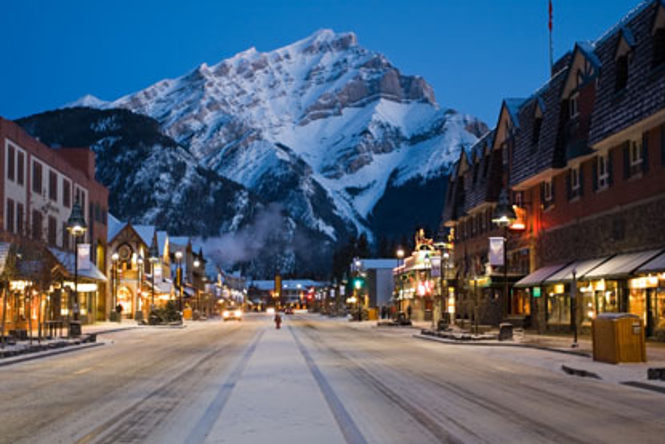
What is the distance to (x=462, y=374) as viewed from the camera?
22033 mm

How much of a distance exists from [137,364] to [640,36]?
24350mm

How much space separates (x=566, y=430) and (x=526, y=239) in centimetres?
4170

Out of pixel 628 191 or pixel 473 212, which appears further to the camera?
pixel 473 212

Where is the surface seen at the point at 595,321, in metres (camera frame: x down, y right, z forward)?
(3.02, 7.93, 26.05)

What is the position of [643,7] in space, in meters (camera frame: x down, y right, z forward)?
(-9.26, 13.38, 37.63)

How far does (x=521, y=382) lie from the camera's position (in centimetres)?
2006

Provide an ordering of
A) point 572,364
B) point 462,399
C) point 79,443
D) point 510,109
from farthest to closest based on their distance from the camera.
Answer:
point 510,109
point 572,364
point 462,399
point 79,443

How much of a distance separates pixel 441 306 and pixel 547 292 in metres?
26.6

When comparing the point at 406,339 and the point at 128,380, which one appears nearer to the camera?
the point at 128,380

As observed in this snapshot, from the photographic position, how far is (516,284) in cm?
5160

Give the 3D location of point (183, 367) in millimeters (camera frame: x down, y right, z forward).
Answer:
(4128, -4215, 23536)

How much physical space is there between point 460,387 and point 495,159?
143ft

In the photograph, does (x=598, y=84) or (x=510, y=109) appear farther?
(x=510, y=109)

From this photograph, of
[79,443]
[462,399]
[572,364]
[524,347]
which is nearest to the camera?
[79,443]

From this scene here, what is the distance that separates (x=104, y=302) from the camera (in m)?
77.3

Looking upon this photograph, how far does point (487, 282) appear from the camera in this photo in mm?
55986

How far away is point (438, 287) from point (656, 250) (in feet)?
125

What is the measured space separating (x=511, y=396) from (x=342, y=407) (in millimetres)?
4100

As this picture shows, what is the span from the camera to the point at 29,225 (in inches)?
1976

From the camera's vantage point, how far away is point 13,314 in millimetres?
51486

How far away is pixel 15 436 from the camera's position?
1099 cm

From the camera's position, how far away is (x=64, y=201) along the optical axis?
63930mm
